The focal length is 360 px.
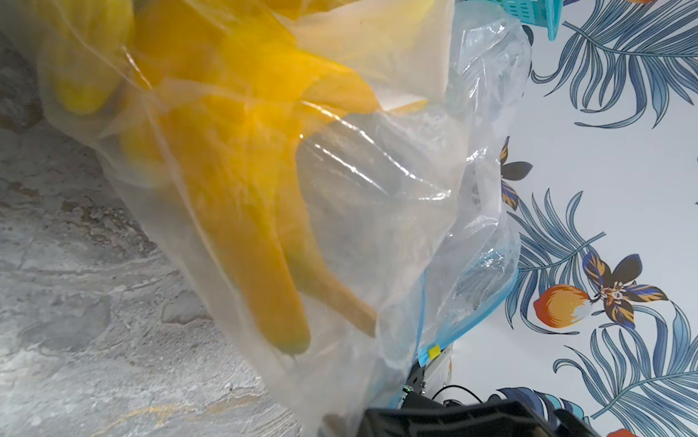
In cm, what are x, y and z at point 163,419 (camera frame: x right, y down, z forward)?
(-9.8, 9.9, 18.4)

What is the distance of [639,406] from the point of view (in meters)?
0.585

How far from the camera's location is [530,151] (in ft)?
2.220

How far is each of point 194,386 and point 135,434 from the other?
3.4 cm

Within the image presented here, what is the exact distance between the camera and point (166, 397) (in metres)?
0.184

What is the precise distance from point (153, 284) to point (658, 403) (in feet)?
2.507

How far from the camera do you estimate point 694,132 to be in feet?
1.815

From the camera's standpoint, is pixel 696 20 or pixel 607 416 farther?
pixel 607 416

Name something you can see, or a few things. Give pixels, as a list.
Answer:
- film (341, 242)

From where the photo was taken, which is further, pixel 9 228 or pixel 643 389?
pixel 643 389

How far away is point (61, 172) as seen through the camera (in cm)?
13.2

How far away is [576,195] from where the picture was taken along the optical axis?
0.637m

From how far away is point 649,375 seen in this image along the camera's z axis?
579 mm

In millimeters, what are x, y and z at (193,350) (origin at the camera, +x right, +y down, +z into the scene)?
(-85, 68, 194)

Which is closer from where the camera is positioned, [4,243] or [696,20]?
[4,243]

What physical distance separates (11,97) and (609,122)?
0.748m

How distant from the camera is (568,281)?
2.110 feet

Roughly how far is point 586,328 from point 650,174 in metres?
0.261
